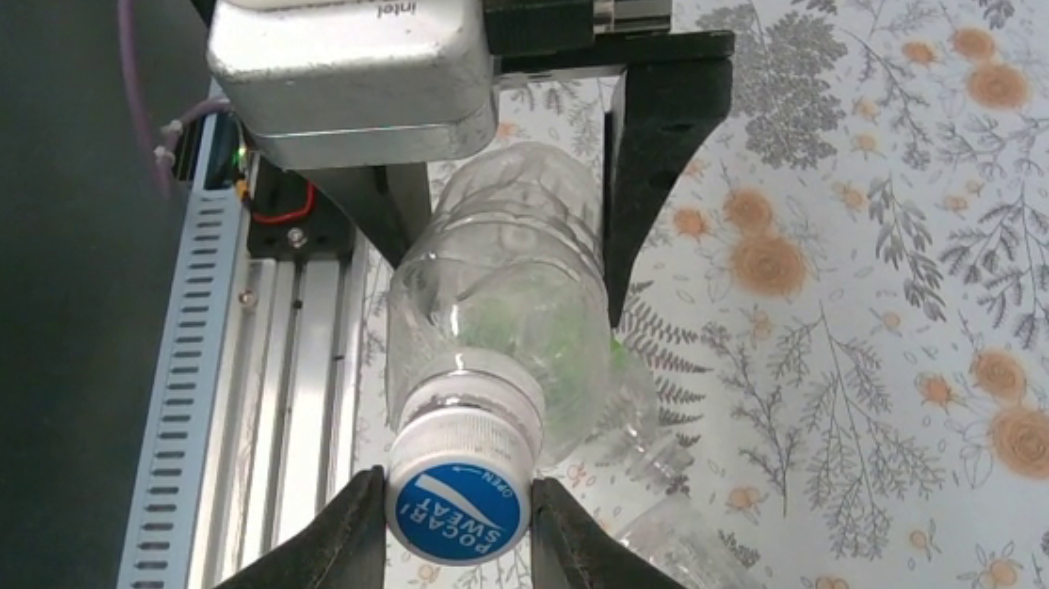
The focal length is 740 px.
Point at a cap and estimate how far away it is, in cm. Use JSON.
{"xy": [458, 484], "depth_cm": 14.2}
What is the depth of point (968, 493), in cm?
39.8
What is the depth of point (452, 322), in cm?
17.5
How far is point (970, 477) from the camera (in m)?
0.402
